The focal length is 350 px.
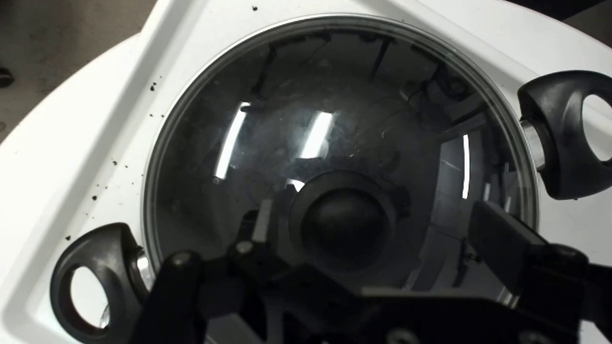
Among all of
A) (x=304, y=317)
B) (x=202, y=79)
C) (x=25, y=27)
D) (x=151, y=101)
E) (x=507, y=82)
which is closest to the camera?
(x=304, y=317)

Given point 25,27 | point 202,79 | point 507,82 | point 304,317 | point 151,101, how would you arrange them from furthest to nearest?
1. point 25,27
2. point 151,101
3. point 507,82
4. point 202,79
5. point 304,317

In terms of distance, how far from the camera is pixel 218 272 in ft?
0.364

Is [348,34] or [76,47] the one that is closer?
[348,34]

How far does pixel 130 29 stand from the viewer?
3.606ft

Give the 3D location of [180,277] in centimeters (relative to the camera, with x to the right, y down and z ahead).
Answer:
(-3.6, 3.0, 9.9)

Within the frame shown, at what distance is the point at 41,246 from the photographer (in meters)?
0.345

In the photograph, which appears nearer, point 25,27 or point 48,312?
point 48,312

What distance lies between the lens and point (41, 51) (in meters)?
1.124

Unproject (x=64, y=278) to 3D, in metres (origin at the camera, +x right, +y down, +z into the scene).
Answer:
(-0.161, 0.070, 0.233)

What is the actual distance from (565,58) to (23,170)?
1.778 feet

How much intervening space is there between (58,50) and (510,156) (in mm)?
1342

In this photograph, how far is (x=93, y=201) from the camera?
357 mm

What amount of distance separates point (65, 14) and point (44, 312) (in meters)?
1.101

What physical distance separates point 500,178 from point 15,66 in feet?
4.731

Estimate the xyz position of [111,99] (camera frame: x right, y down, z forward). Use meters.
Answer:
(-0.184, -0.069, 0.331)

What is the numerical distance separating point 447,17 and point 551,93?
5.55 inches

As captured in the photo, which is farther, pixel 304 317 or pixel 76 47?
pixel 76 47

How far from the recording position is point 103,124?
33.5cm

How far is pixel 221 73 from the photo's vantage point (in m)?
0.237

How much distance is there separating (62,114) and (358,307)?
38.9 cm

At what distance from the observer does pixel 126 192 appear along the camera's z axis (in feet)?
1.164

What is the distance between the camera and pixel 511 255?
0.131 metres
